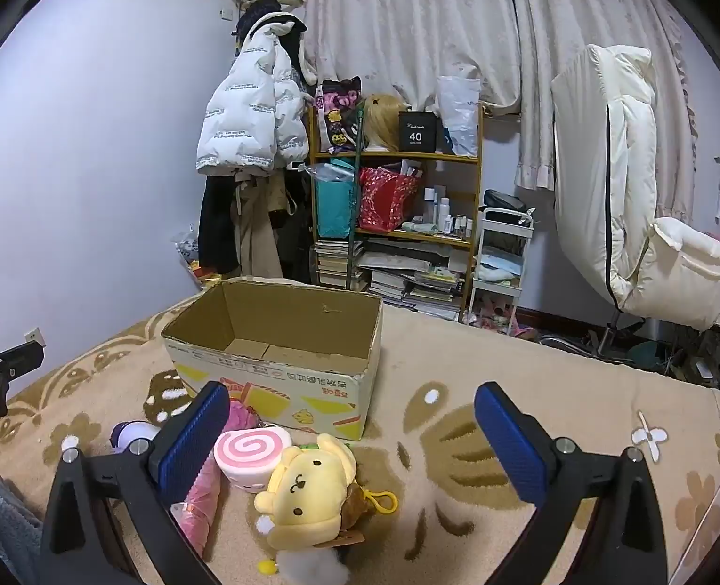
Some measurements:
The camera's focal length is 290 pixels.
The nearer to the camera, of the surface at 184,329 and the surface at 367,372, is the surface at 367,372.
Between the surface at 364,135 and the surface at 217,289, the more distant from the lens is the surface at 364,135.
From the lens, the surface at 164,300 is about 119 centimetres away.
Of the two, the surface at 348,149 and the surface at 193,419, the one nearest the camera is the surface at 193,419.
